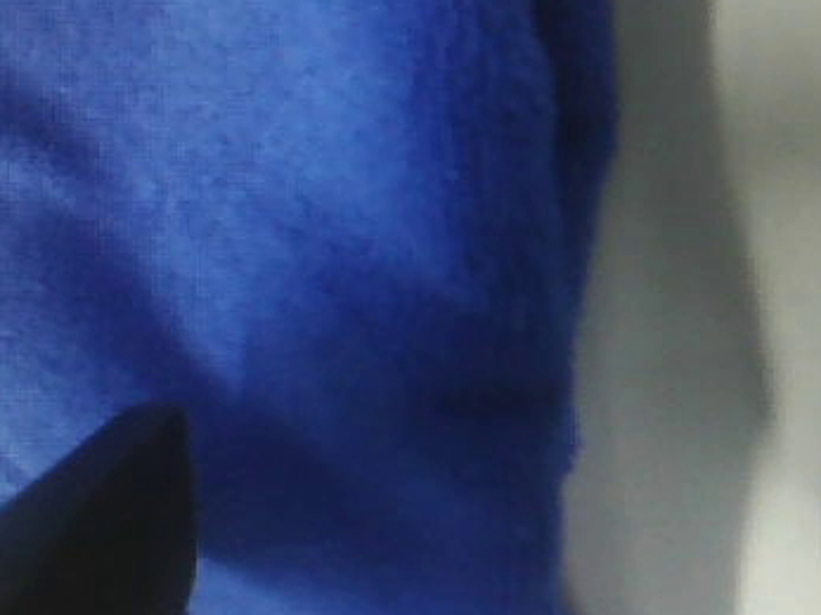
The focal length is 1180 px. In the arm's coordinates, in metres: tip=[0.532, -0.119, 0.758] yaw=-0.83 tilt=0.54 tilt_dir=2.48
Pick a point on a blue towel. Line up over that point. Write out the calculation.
Blue towel: pixel (183, 50)
Going straight down, the gripper lands at: (513, 484)
Gap right in the picture ≈ -0.039 m
Gap up in the picture ≈ 0.039 m
Picture right, in the arm's axes = (cos(yaw), sin(yaw)) = (cos(-0.83), sin(-0.83)) = (0.675, -0.738)
Picture up, in the arm's axes = (-sin(yaw), cos(yaw)) = (0.738, 0.675)
Move = gap right × picture right + gap up × picture up = -0.039 × (0.675, -0.738) + 0.039 × (0.738, 0.675) = (0.002, 0.055) m
Goal = tip + move = (0.532, -0.119) + (0.002, 0.055) = (0.534, -0.064) m
Distance to move = √(0.002² + 0.055²) = 0.055 m
Lined up to begin with (within 0.02 m)? 0.055 ≥ 0.02, so no
